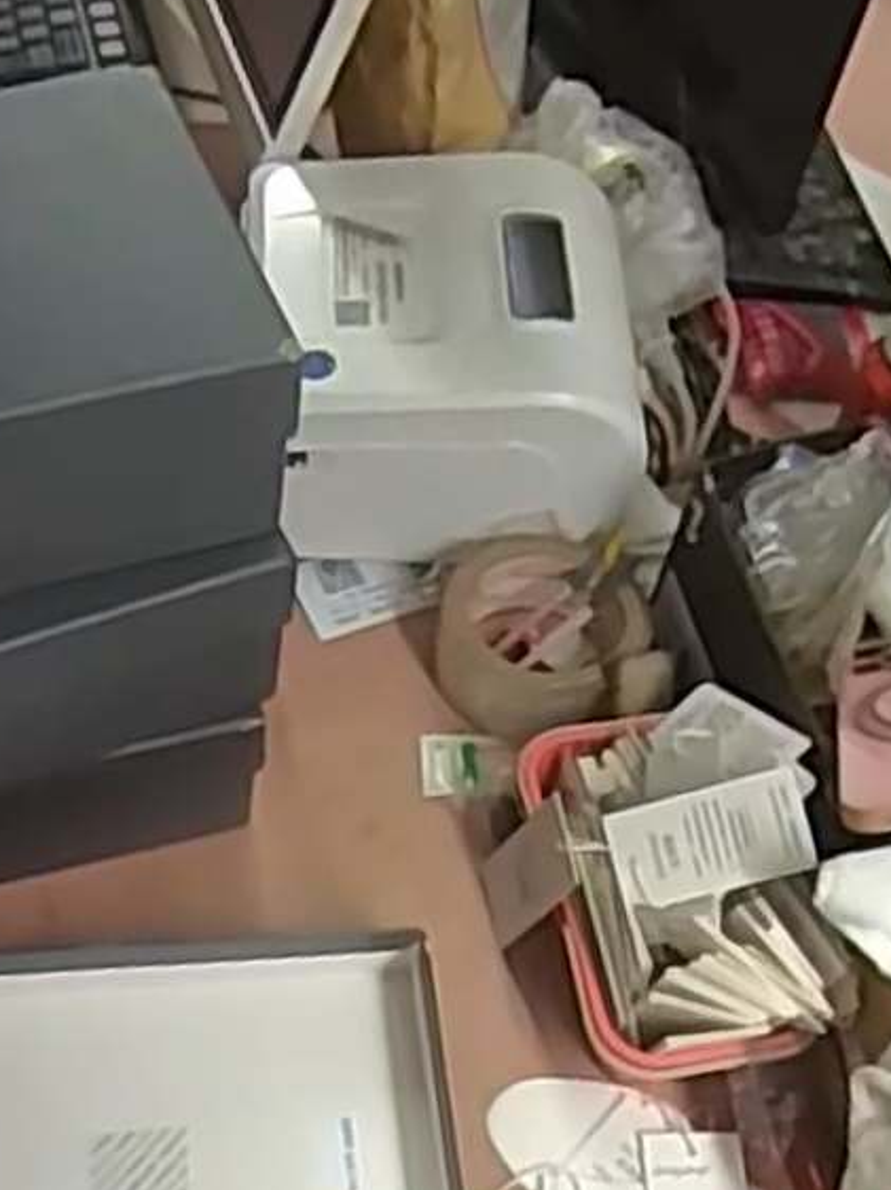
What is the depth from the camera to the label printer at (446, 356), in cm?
81.9
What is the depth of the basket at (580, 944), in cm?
69.6
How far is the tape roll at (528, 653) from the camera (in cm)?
80.5
